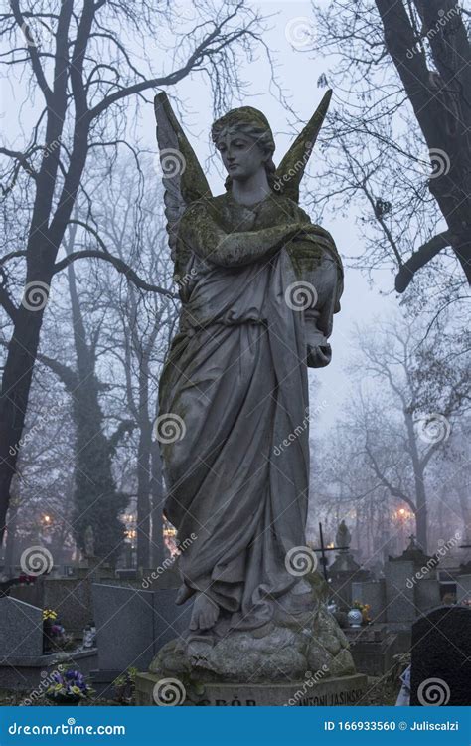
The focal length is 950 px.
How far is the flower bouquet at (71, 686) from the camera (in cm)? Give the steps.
Endpoints: (45, 691), (92, 691)
Real size ≈ 32.1 cm
Size in pixels = 92 - 45 = 47 px
Depth = focal length · real size / size in pixels = 950 · 32.1 / 47 = 648.8 cm
